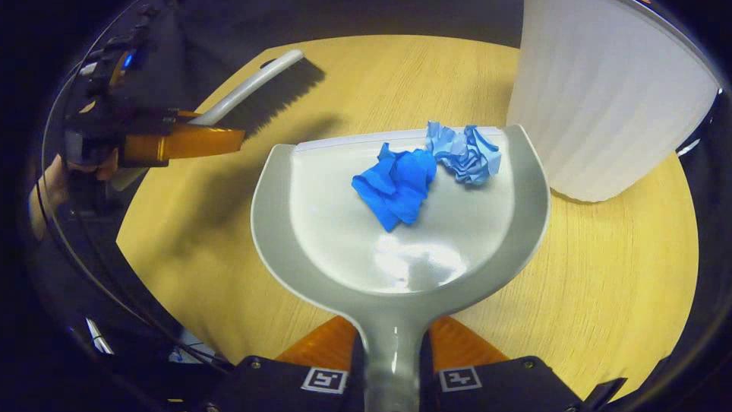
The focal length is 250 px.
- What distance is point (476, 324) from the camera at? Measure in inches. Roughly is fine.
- 7 inches
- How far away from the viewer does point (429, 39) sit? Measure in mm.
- 394 millimetres
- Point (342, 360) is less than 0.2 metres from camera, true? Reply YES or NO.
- YES
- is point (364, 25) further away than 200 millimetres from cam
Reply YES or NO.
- YES
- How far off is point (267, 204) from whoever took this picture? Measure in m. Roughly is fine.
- 0.17 metres
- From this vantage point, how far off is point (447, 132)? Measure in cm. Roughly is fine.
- 16 centimetres
